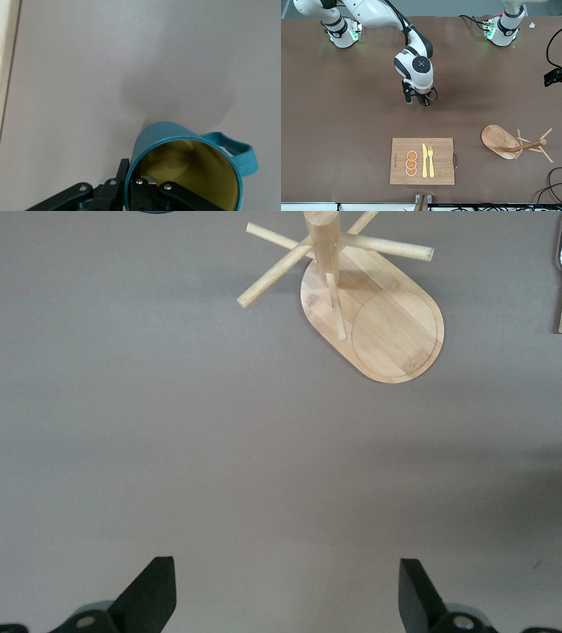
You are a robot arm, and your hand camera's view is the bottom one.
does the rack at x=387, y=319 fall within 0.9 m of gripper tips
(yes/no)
Yes
